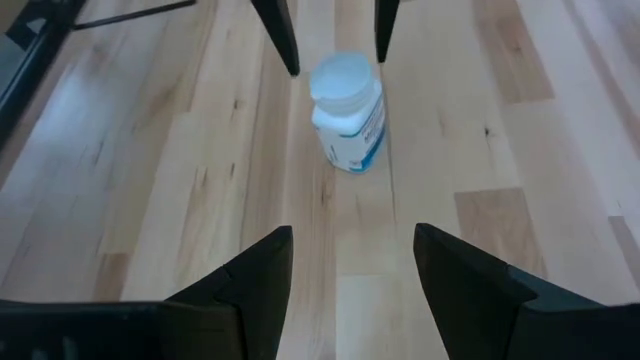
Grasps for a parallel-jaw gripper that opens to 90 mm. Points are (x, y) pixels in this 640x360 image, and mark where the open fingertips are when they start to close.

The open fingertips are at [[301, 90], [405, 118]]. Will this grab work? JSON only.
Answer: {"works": true}

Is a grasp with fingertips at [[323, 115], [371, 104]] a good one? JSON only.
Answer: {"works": false, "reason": "too_narrow"}

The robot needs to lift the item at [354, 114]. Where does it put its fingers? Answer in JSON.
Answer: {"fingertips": [[297, 123], [399, 96]]}

